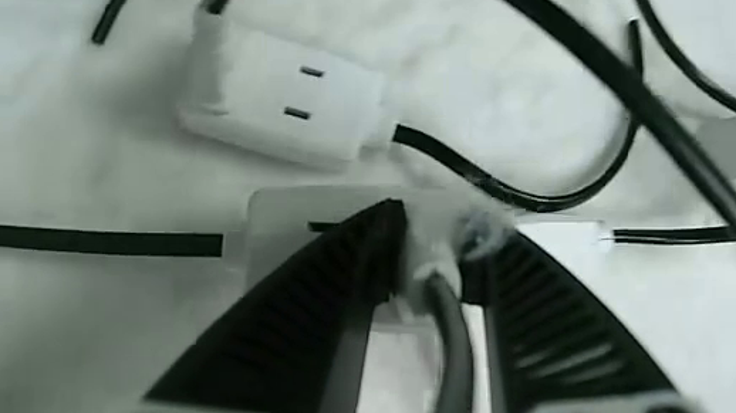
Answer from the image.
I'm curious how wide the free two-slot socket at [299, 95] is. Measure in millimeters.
Best guess: 31 millimeters.
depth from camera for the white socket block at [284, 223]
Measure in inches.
I'd say 5.7 inches.
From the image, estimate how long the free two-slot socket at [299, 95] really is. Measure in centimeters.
4.9 centimeters.
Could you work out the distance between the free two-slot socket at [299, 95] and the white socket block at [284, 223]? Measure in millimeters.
They're about 38 millimeters apart.
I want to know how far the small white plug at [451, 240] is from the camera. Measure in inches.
Looks like 4.9 inches.
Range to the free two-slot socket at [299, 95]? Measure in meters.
Approximately 0.167 meters.
